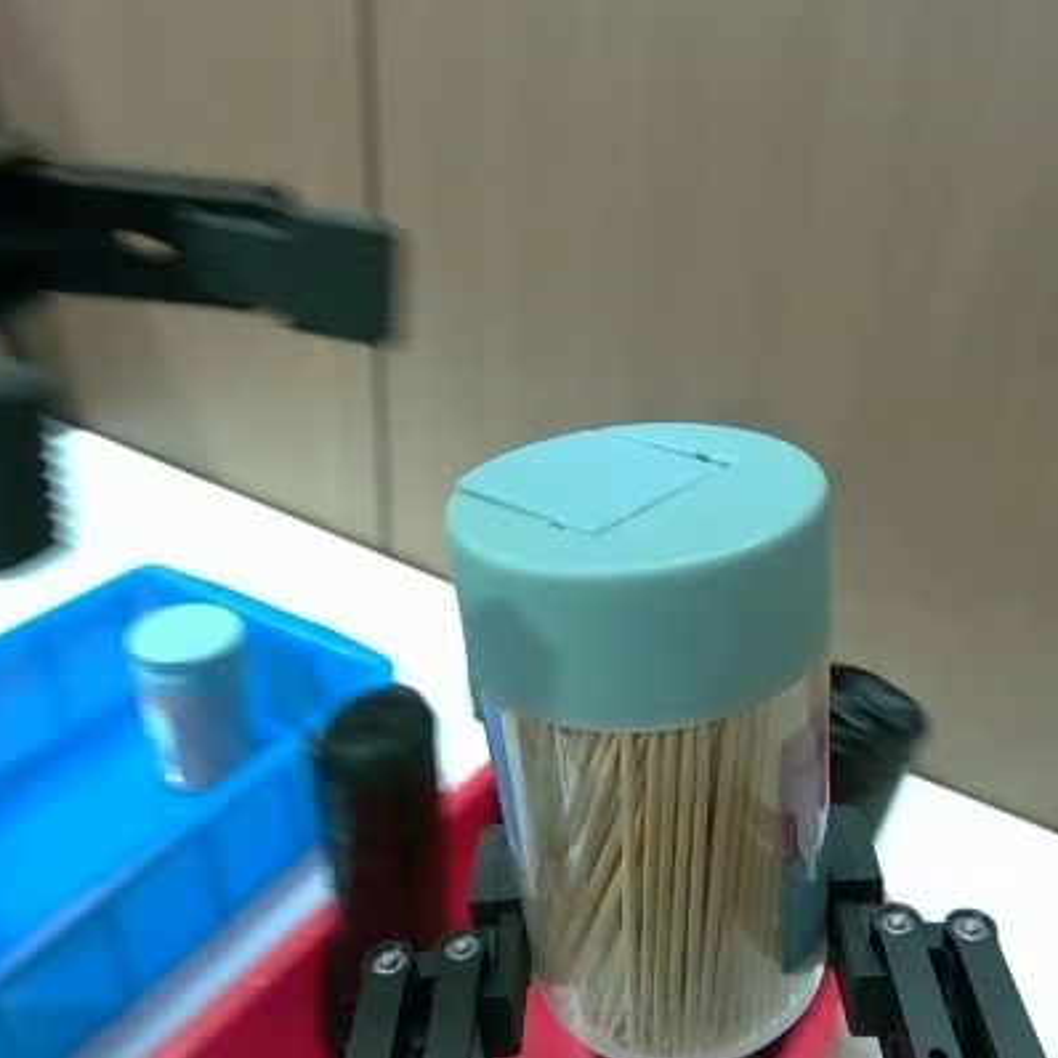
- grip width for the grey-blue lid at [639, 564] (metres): 0.041
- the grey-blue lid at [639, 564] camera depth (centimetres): 10.4
